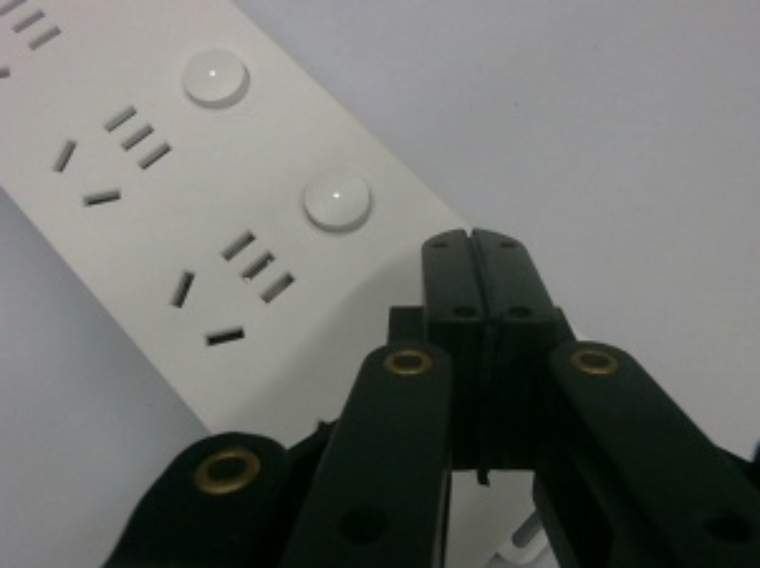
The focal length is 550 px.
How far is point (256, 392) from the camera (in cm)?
10.9
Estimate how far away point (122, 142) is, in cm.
12.3
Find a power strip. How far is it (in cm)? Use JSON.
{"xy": [231, 210], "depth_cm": 12.0}
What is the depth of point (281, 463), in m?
0.061
